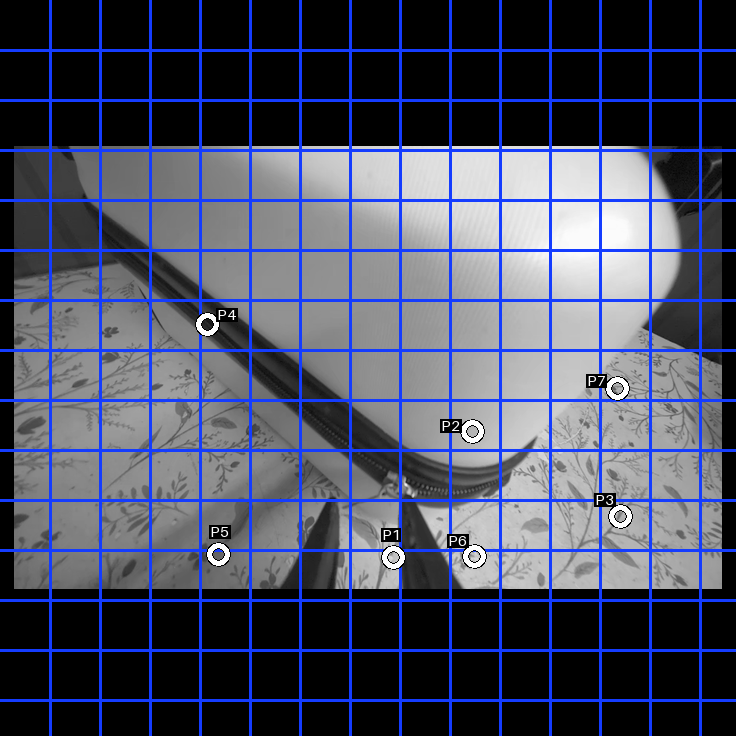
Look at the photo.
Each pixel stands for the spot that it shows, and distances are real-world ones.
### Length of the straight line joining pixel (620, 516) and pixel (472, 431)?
About 10.4 inches

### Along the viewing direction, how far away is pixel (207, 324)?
About 5.6 inches

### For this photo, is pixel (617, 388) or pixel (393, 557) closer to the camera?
Pixel (393, 557)

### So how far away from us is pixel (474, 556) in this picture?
About 7.3 inches

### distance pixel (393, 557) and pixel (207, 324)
About 7.5 inches

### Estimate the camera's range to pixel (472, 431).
About 3.2 inches

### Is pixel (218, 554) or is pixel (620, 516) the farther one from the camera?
Pixel (620, 516)

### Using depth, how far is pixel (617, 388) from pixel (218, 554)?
About 19.3 inches

